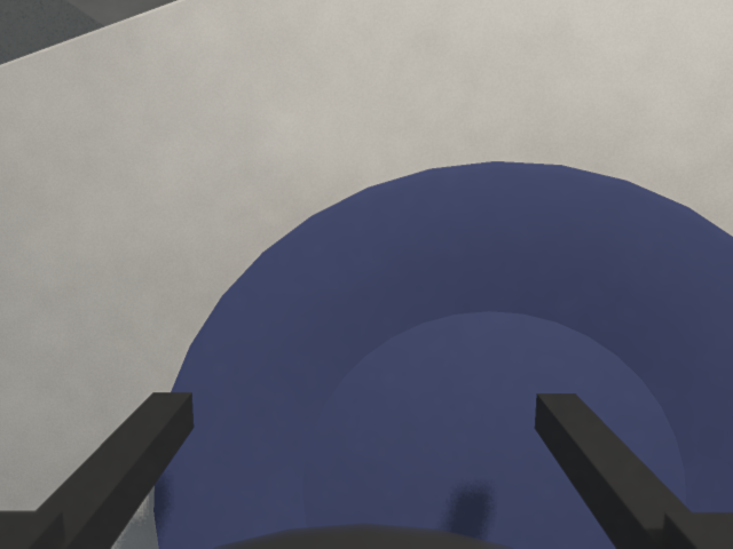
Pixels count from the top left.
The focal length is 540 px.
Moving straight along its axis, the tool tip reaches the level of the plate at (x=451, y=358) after 4.0 centimeters.
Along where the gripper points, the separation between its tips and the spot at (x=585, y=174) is 2.8 centimeters.
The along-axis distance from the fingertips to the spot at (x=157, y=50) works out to 6.3 centimeters.
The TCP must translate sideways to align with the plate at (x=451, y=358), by 3.2 centimeters right.
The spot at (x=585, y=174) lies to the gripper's right.
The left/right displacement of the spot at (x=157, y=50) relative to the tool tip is 7.7 centimeters left.
